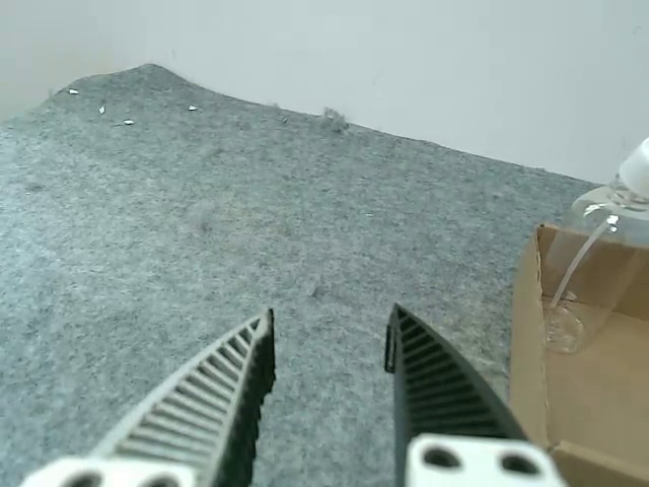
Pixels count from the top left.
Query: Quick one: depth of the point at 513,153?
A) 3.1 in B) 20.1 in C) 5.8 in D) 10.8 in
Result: B
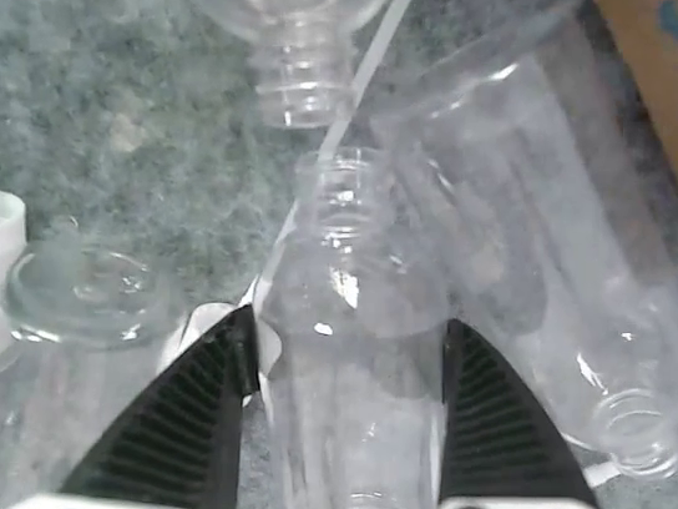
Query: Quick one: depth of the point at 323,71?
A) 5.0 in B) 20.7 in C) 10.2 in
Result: A
